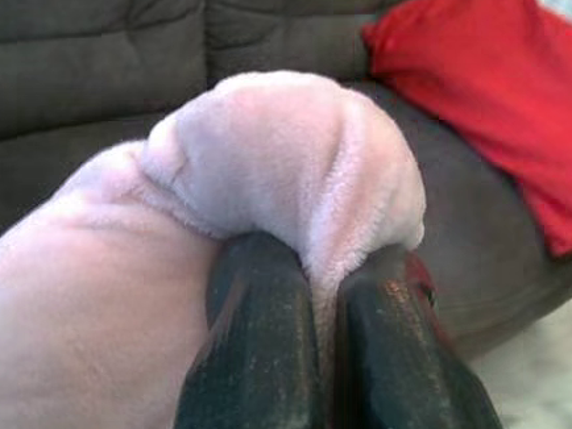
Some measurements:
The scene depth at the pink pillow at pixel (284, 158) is 8.9 cm.
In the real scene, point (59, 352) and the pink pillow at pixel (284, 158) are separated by 5.1 cm, point to point.
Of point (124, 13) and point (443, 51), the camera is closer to point (124, 13).
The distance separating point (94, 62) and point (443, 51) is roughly 58.8 cm.
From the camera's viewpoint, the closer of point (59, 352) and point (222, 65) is point (59, 352).
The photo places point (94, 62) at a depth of 76.6 cm.
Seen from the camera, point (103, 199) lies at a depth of 10.8 cm.
